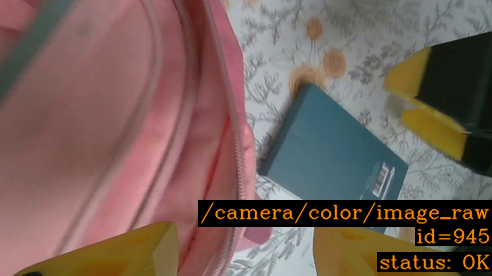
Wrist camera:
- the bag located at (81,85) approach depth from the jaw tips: 6.7 centimeters
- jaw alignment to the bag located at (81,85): Left by 7.4 centimeters / up by 2.2 centimeters
